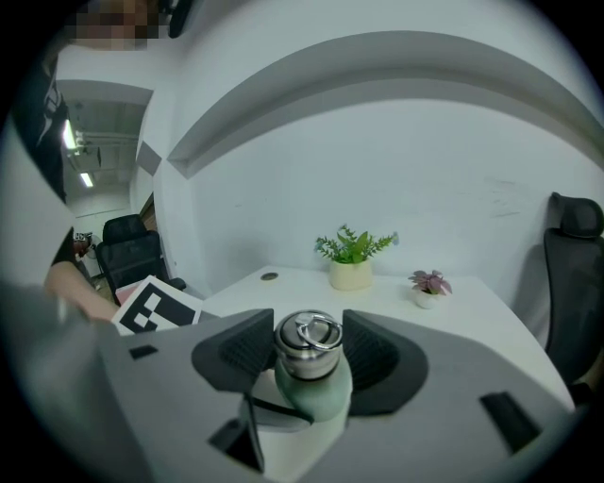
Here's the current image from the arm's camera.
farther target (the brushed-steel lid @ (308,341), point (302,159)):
point (302,159)
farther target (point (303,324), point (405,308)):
point (405,308)
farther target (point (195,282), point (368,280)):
point (195,282)
